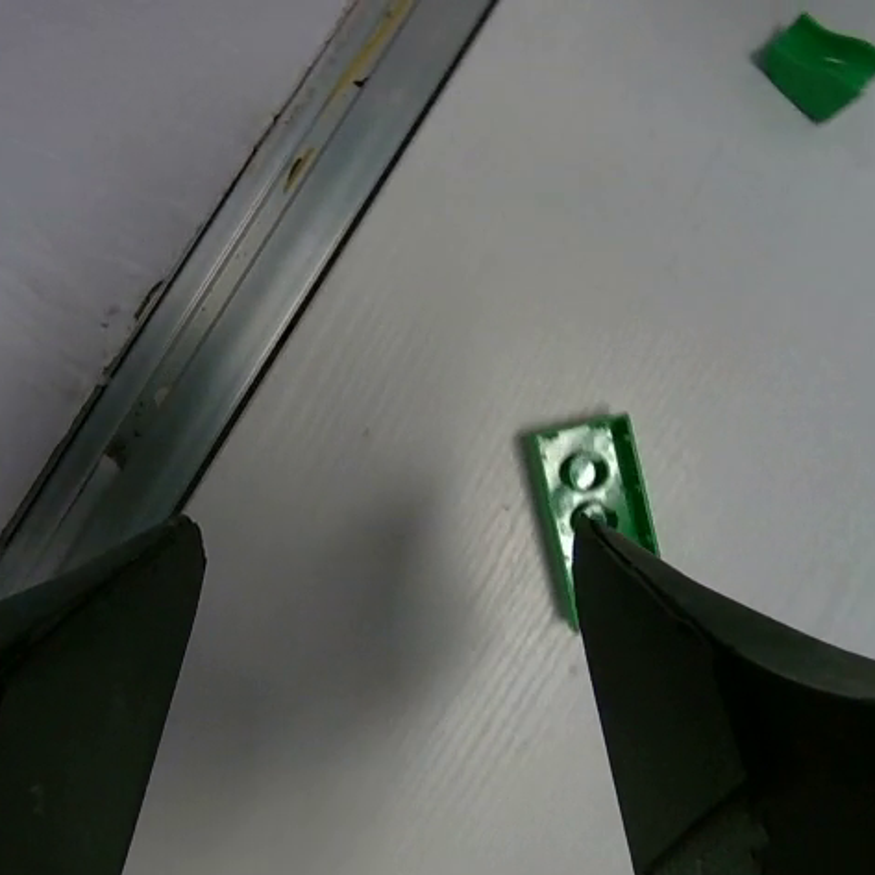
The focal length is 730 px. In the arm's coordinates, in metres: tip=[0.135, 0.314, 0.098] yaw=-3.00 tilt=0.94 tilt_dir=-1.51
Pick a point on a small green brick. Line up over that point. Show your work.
Small green brick: at (816, 65)
Going straight down, the gripper lands at: (368, 520)
Error right in the picture ≈ 0.142 m
Error up in the picture ≈ 0.146 m
Picture right, in the arm's axes = (cos(yaw), sin(yaw)) = (cos(-3.00), sin(-3.00)) = (-0.990, -0.141)
Picture up, in the arm's axes = (-sin(yaw), cos(yaw)) = (0.141, -0.990)
Move = error right × picture right + error up × picture up = 0.142 × (-0.990, -0.141) + 0.146 × (0.141, -0.990) = (-0.120, -0.165) m
Goal = tip + move = (0.135, 0.314) + (-0.120, -0.165) = (0.015, 0.149) m
Length of the move = √((-0.120)² + (-0.165)²) = 0.204 m
Lined up before moving (within 0.02 m)? 0.204 ≥ 0.02, so no
